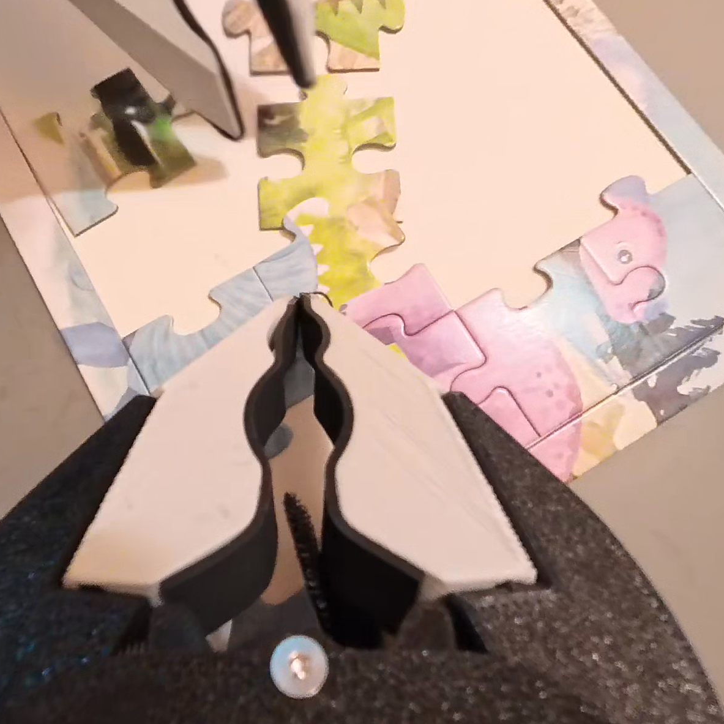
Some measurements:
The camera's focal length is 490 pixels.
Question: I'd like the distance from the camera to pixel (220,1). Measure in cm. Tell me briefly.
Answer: Maybe 17.2 cm.

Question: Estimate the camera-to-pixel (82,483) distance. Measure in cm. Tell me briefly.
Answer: Around 7.3 cm.

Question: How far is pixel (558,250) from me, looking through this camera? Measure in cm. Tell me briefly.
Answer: 16.7 cm from the camera.

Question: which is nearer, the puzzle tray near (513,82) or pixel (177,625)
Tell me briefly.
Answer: That would be pixel (177,625).

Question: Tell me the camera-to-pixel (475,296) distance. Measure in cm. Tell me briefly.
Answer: Its depth is about 16.1 cm.

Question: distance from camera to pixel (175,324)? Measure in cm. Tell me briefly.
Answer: 15.0 cm or so.

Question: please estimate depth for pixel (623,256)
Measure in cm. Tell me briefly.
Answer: Roughly 16.8 cm.

